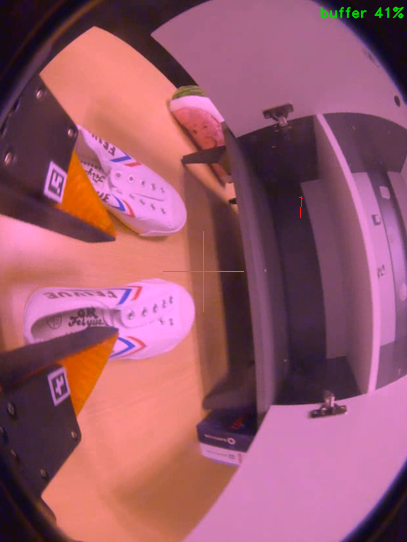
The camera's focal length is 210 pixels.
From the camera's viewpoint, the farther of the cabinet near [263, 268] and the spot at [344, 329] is the spot at [344, 329].
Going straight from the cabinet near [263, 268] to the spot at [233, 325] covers 21.3cm.
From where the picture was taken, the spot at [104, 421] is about 16.2cm away.
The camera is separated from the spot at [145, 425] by 20.9cm.
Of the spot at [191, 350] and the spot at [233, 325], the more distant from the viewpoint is the spot at [233, 325].
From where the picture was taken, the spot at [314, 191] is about 47.7cm away.
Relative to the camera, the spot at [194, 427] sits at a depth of 28.7cm.
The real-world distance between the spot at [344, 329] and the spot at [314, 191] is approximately 37.9cm.
